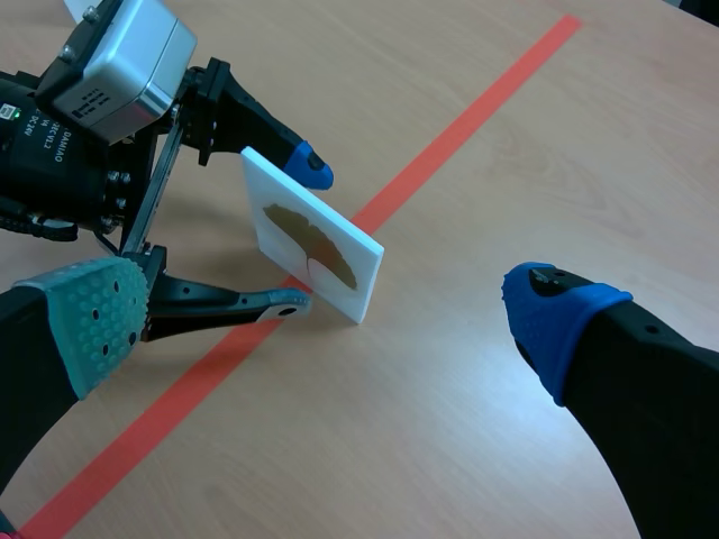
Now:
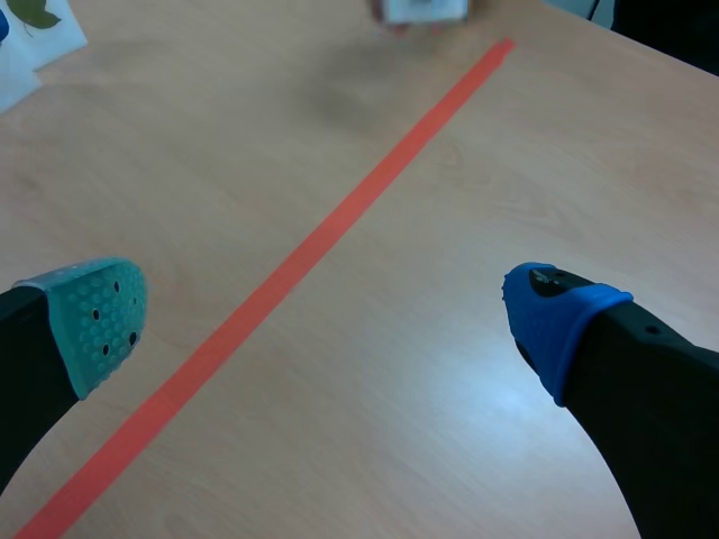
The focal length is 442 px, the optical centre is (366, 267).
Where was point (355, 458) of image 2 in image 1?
[396, 445]
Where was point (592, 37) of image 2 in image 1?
[666, 19]
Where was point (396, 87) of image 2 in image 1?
[452, 63]
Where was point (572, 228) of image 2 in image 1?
[632, 224]
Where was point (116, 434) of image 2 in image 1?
[158, 401]
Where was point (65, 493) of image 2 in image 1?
[108, 455]
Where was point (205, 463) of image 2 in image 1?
[244, 437]
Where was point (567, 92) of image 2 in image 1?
[635, 78]
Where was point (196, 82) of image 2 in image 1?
[246, 47]
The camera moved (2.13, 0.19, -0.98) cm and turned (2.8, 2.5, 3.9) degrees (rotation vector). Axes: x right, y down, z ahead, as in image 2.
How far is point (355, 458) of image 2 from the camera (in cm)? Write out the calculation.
In image 1: (396, 445)
Lens distortion: small
Corrected for the turn = (396, 445) rotated by (-2.8, -2.5, -3.9) degrees = (390, 468)
Parallax in x = 390 − 355 = 35 px
Pixels from centre = 390 − 366 = 24 px
Depth = (focal length × move right − pixels from centre × move ahead) ÷ parallax = (442 × 2.13 − 24 × (-0.98)) ÷ 35 = (941.46 − (-23.52)) ÷ 35 = 964.98 ÷ 35 = 27.6 cm
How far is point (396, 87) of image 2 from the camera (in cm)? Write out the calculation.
In image 1: (452, 63)
Lens distortion: small
Corrected for the turn = (452, 63) rotated by (-2.8, -2.5, -3.9) degrees = (418, 85)
Parallax in x = 418 − 396 = 22 px
Pixels from centre = 418 − 366 = 52 px
Depth = (focal length × move right − pixels from centre × move ahead) ÷ parallax = (442 × 2.13 − 52 × (-0.98)) ÷ 22 = (941.46 − (-50.96)) ÷ 22 = 992.42 ÷ 22 = 45.1 cm
